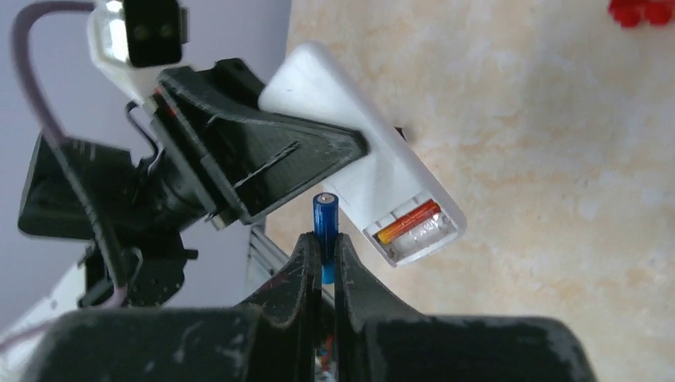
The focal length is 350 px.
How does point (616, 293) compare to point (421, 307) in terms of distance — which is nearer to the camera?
point (616, 293)

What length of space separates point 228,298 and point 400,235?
2.327ft

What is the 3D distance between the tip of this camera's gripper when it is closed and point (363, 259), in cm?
34.3

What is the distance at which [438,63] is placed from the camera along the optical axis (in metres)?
0.374

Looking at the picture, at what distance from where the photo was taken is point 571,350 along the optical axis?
0.032 m

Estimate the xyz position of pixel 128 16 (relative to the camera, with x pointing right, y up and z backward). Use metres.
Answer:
(-0.117, 0.099, -0.191)

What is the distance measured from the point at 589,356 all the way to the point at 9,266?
30.55 inches

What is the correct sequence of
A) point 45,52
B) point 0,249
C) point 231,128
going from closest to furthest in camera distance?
point 231,128 → point 45,52 → point 0,249

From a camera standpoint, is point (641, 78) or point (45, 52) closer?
point (641, 78)

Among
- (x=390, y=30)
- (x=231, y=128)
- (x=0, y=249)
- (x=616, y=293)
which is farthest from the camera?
(x=0, y=249)

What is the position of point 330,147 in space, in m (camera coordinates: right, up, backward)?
(-0.004, 0.023, -0.177)

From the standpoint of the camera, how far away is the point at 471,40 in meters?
0.341

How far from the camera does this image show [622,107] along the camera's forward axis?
24.7 centimetres

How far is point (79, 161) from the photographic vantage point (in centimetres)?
21.8

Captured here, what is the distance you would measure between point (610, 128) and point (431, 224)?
17.9cm

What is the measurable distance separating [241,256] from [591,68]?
0.723 m

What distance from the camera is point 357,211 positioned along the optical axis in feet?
0.651

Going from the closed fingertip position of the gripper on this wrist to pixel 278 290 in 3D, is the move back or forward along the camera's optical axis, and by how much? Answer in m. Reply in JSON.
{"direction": "back", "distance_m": 0.064}

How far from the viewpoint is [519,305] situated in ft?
1.014

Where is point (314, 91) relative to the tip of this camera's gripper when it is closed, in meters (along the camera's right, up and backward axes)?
(-0.008, 0.073, -0.029)

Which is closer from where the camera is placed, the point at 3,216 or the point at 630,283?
the point at 630,283

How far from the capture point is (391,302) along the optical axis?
0.078 meters

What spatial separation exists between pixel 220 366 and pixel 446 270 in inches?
14.58

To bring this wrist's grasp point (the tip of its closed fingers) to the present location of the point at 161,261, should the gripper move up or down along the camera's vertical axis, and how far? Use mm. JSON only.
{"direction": "down", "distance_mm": 34}

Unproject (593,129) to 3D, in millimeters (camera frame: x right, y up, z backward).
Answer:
(196, 49, -261)

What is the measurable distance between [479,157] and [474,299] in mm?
142

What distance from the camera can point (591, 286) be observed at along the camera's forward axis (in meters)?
0.264
